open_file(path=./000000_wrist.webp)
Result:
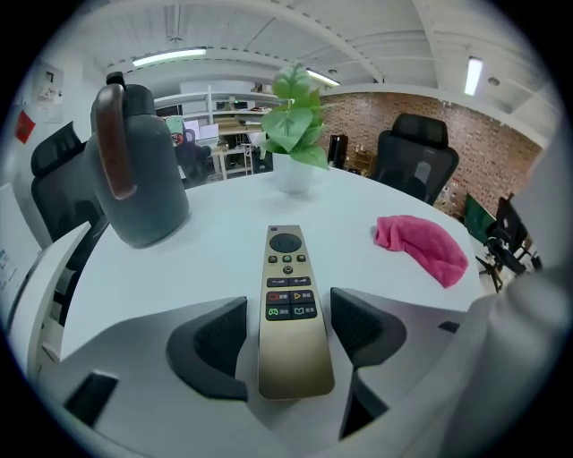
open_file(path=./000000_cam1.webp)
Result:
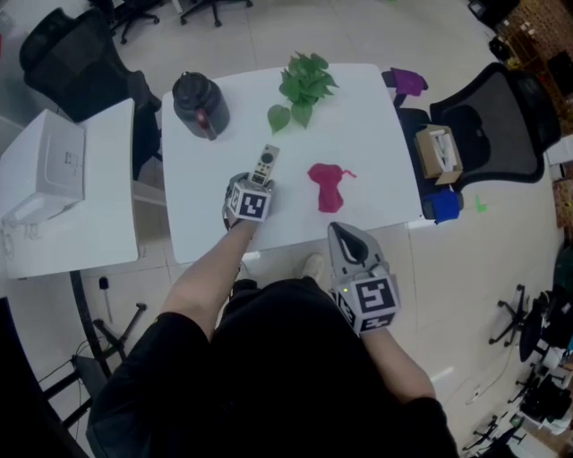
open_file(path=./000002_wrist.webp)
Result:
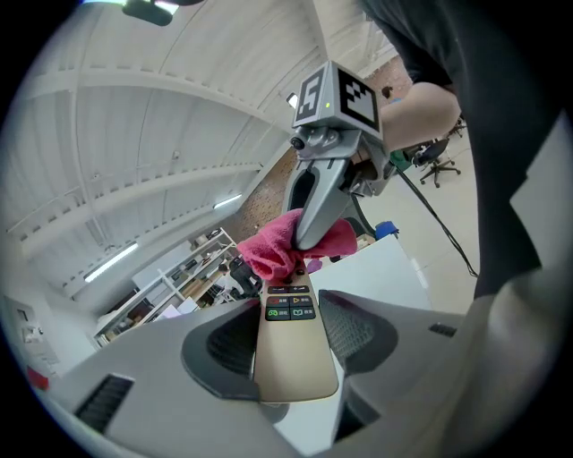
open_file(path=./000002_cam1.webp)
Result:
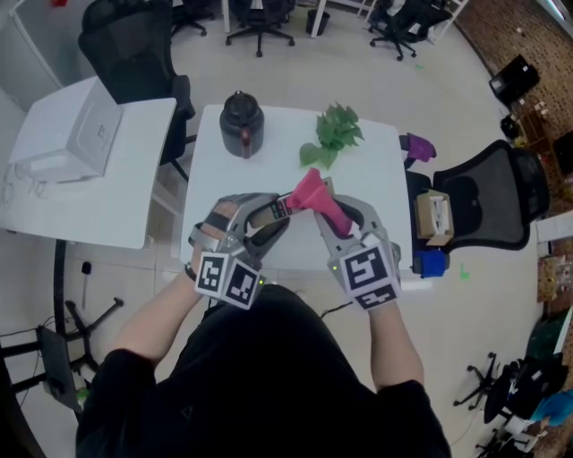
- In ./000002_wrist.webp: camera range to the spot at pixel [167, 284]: 2.053 m
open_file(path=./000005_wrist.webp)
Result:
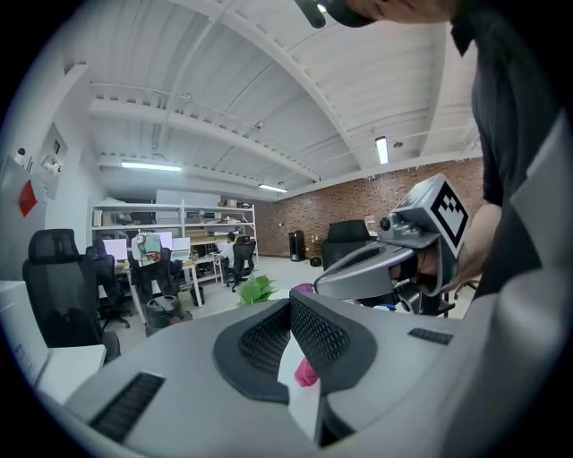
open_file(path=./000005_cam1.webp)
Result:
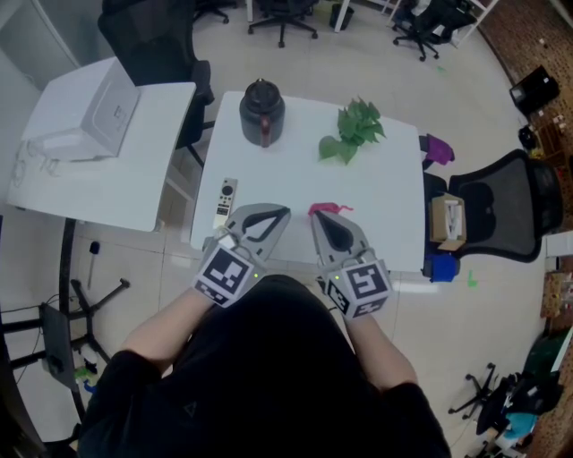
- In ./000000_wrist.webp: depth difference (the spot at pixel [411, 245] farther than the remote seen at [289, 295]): 0.057 m
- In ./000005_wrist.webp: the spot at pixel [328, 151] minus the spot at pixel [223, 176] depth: -0.454 m
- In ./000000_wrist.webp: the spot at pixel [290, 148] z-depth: 0.137 m
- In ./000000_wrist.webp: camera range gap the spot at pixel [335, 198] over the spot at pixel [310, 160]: 0.081 m
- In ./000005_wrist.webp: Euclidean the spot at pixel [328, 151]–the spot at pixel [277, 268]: 3.522 m
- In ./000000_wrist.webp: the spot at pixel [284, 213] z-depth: 0.230 m
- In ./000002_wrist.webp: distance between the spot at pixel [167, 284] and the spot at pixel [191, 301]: 0.826 m
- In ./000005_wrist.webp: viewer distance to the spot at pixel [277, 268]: 3.939 m
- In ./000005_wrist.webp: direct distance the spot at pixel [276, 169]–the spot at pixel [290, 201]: 1.803 m
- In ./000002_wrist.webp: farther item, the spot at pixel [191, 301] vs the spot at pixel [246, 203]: the spot at pixel [246, 203]
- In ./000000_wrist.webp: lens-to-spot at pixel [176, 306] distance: 0.093 m
